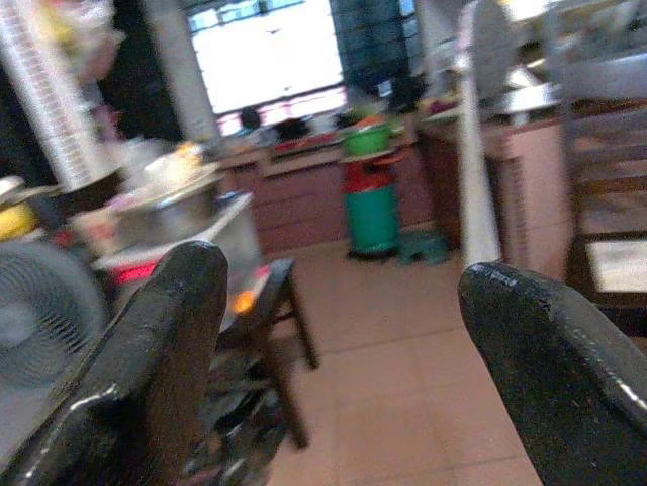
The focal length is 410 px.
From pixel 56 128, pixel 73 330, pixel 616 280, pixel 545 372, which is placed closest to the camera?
pixel 545 372

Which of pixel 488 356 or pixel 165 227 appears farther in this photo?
pixel 165 227

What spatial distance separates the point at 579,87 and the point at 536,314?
3.729ft

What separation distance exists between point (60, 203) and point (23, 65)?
379 mm

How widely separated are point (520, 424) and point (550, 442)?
0.01 meters

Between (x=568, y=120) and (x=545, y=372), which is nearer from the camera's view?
(x=545, y=372)

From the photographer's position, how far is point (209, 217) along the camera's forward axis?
40.26 inches

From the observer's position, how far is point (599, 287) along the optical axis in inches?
32.71

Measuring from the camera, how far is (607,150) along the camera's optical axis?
3.220 ft

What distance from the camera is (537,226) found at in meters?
1.15

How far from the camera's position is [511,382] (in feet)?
0.27

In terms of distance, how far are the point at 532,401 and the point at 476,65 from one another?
4.130 ft

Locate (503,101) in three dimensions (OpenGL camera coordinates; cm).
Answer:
(47.7, 37.3, -110.2)

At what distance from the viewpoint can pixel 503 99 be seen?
3.607 ft

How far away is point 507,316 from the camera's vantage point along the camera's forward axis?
8.1cm

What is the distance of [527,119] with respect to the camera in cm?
107.9

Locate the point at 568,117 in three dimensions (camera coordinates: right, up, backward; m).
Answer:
(0.589, 0.299, -0.997)

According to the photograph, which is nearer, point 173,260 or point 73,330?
point 173,260

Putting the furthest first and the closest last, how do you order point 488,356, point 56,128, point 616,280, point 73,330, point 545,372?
1. point 56,128
2. point 616,280
3. point 73,330
4. point 488,356
5. point 545,372

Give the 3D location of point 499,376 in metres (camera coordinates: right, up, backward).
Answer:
(0.037, -0.028, -0.087)

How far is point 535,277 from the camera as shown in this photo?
8.2 cm

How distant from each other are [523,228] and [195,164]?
0.91m

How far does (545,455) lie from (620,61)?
1.15 metres
